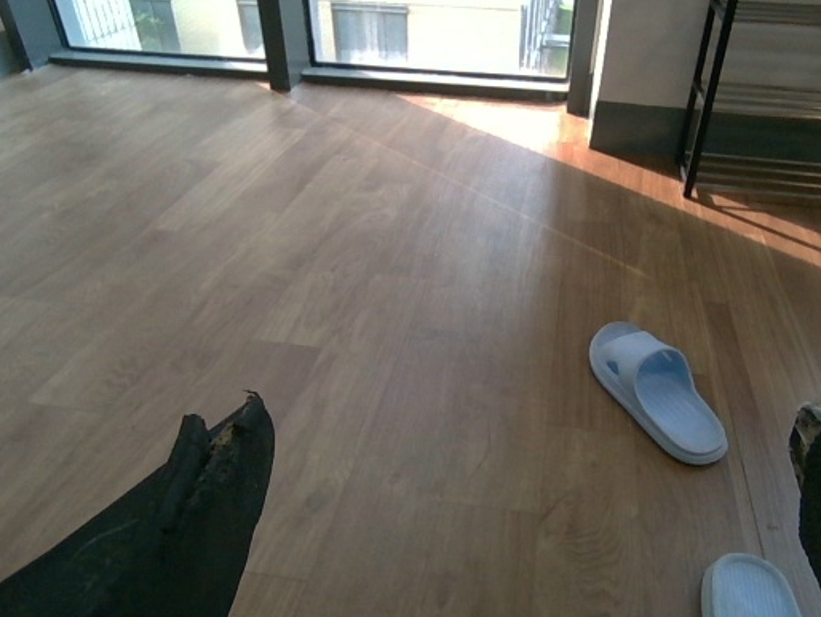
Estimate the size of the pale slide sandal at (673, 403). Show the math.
Physical span ~ 23.7 cm
Edge pixels: (602, 327), (721, 454)
Span in the image = sqrt((721 - 602)**2 + (454 - 327)**2) = 174 px
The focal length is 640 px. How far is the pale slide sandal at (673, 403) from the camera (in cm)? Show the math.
Distance from the camera = focal length * physical span / span in the image = 640 * 23.7 / 174 = 87.2 cm
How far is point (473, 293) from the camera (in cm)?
100.8
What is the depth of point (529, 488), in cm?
70.9
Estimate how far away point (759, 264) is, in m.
1.125
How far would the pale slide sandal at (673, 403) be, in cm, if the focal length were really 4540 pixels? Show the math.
Distance from the camera = focal length * physical span / span in the image = 4540 * 23.7 / 174 = 618.4 cm
